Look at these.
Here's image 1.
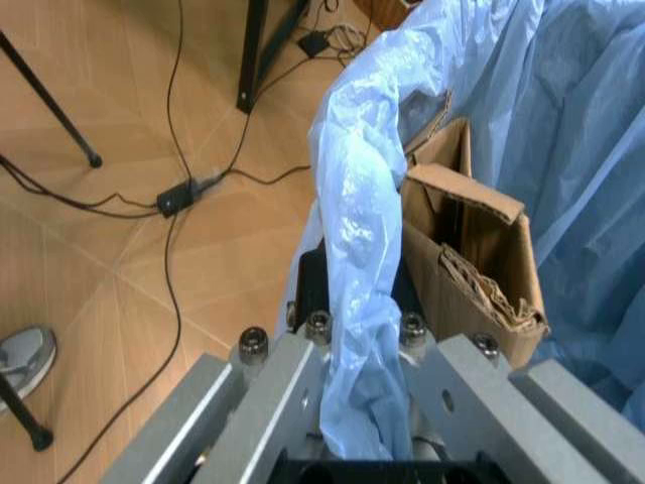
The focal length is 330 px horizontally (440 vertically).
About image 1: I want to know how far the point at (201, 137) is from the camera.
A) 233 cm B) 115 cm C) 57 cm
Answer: B) 115 cm
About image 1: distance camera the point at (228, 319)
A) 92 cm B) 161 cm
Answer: A) 92 cm
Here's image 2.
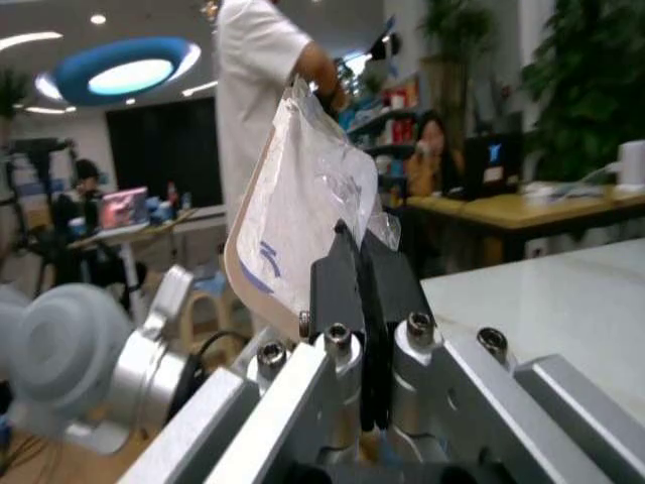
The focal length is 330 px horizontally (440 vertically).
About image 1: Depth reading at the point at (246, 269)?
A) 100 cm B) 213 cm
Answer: A) 100 cm
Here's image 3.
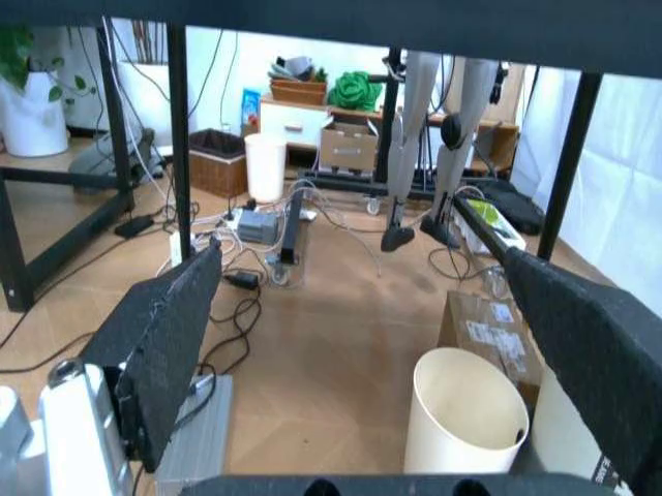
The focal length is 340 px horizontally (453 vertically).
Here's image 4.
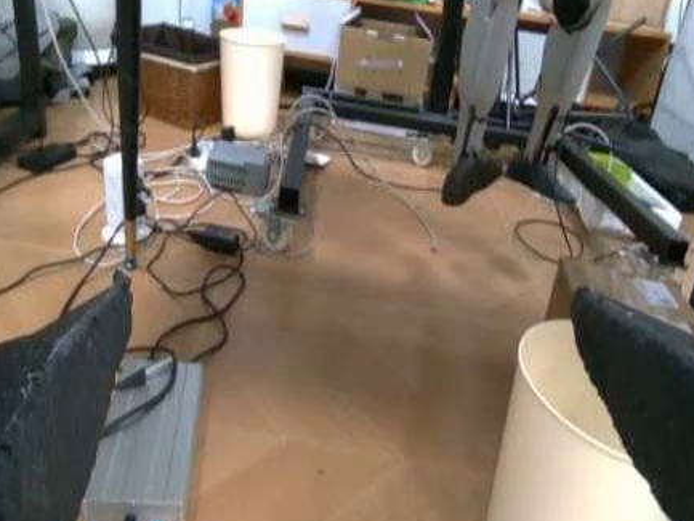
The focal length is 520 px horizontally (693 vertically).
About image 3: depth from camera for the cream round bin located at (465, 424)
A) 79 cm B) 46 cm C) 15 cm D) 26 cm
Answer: A) 79 cm
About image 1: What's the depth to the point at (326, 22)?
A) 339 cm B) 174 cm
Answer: B) 174 cm
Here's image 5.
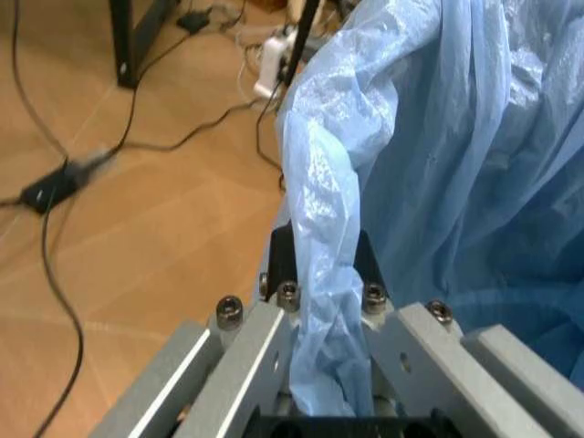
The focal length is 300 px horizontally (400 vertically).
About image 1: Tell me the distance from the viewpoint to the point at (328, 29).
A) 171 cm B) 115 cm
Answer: A) 171 cm
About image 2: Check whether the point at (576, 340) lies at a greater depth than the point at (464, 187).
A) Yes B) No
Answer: B) No
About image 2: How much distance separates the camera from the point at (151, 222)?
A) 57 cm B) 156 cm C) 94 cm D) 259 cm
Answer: D) 259 cm
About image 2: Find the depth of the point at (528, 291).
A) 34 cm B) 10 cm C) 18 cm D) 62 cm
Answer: D) 62 cm
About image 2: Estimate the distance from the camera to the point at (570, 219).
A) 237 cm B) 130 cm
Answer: B) 130 cm
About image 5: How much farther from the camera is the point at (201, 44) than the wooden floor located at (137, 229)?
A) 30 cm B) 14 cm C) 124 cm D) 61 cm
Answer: D) 61 cm
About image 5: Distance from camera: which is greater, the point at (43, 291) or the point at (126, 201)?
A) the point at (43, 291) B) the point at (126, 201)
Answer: B) the point at (126, 201)
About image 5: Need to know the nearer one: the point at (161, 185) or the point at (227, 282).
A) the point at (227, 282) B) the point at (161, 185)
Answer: A) the point at (227, 282)
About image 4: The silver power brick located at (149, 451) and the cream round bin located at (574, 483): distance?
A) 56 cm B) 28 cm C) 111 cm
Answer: A) 56 cm
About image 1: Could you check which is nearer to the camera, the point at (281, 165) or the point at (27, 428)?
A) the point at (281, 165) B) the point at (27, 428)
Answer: B) the point at (27, 428)
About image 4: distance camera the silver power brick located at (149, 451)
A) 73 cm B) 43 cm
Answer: A) 73 cm
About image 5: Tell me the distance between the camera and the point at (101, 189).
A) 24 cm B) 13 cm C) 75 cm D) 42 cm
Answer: C) 75 cm
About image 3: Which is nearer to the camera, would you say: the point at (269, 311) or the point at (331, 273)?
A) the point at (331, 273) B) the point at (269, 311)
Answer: B) the point at (269, 311)
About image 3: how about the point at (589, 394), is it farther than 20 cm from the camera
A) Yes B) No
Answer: B) No
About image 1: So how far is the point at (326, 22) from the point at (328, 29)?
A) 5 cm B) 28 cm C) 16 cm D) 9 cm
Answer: A) 5 cm
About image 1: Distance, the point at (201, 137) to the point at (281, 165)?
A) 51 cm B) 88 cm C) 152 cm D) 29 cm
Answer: D) 29 cm
